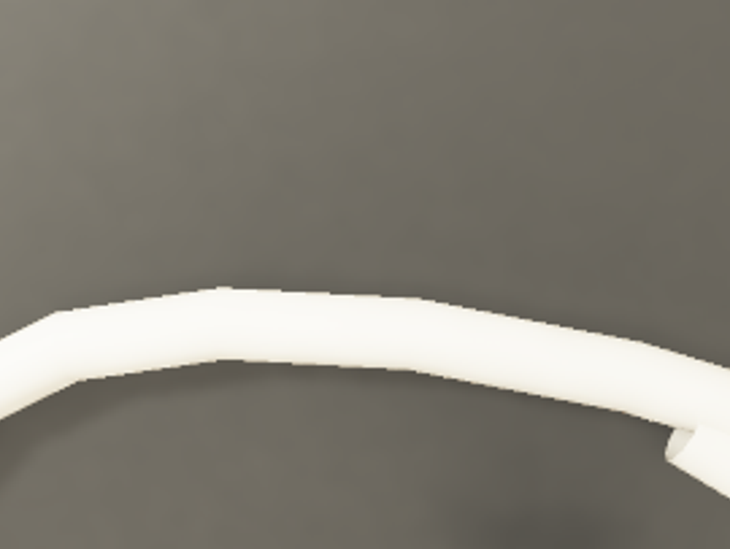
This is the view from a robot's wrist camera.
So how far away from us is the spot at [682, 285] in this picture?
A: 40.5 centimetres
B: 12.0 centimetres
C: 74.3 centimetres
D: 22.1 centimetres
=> B
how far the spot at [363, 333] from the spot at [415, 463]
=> 1.5 centimetres
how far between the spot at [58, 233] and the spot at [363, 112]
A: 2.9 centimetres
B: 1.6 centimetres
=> A
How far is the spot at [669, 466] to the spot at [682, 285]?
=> 1.6 centimetres
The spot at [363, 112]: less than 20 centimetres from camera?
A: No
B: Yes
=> B
